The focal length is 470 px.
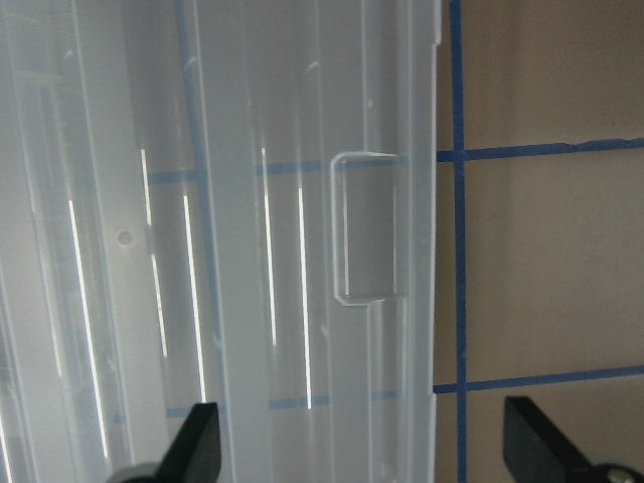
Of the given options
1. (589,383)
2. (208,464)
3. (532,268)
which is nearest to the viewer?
(208,464)

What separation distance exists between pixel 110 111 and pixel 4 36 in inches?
3.95

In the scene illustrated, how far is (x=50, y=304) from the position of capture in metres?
0.43

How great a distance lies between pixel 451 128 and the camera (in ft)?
1.41

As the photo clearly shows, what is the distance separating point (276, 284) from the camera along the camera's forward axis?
45.3 centimetres

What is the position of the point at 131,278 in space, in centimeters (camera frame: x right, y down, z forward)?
(-17.9, 3.3, 43.6)

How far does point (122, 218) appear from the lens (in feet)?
1.40

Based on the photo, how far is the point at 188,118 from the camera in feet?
1.37

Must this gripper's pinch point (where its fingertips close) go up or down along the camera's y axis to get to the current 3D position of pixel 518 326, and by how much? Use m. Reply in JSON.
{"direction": "down", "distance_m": 0.027}

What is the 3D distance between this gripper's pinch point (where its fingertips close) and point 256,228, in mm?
299

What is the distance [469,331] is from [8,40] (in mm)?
494

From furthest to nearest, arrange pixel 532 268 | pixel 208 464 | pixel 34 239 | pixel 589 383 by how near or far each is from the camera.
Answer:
pixel 589 383, pixel 532 268, pixel 34 239, pixel 208 464

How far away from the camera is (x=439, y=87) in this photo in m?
0.42

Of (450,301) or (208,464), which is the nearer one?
(208,464)

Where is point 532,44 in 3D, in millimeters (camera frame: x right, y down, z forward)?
(189, -179, 419)

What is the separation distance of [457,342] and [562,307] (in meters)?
0.11

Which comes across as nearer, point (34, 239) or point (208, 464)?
point (208, 464)

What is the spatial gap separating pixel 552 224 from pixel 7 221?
50.8cm

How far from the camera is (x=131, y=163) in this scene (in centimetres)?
42.0

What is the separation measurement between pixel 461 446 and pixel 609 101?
1.236 ft

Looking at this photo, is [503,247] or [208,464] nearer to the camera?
[208,464]

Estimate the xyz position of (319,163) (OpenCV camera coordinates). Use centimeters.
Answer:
(-0.4, -7.3, 43.2)

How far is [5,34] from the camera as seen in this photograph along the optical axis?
1.269 feet

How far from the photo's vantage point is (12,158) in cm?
40.7

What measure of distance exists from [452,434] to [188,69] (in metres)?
0.45

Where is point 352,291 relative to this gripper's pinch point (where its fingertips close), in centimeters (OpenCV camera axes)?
(1.7, -1.0, 29.8)

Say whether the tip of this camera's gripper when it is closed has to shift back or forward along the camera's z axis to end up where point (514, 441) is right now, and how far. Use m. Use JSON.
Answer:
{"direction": "back", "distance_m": 0.023}
